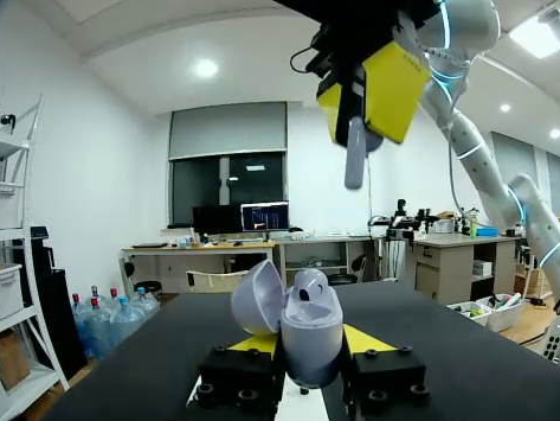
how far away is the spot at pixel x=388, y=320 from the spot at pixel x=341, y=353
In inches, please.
16.2 inches
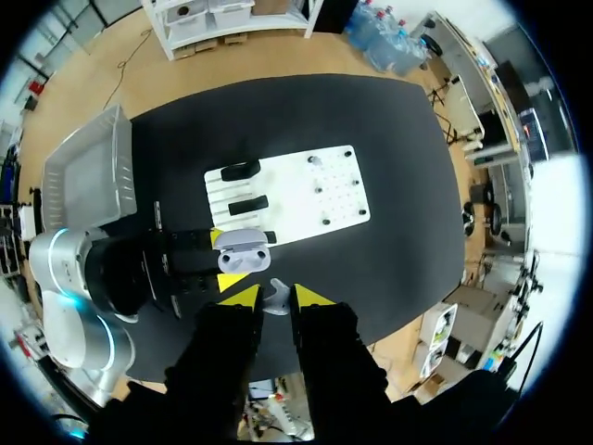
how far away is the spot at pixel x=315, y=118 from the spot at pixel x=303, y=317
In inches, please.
15.1 inches
